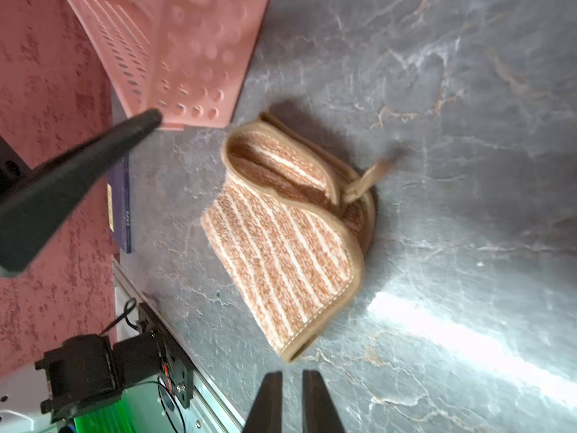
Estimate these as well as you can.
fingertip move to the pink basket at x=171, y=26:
8 cm left, 11 cm up and 16 cm forward
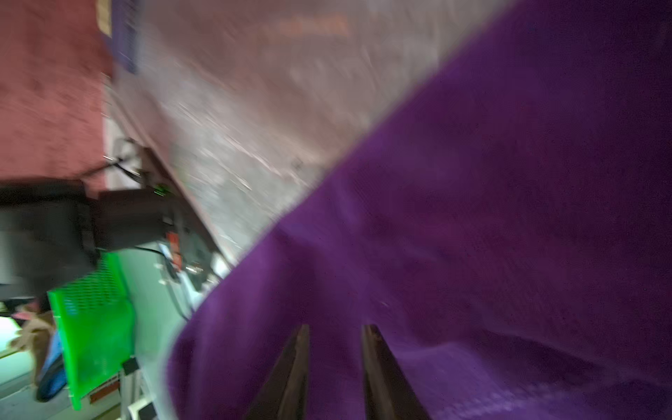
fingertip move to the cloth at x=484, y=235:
6 cm right, 4 cm up and 2 cm forward
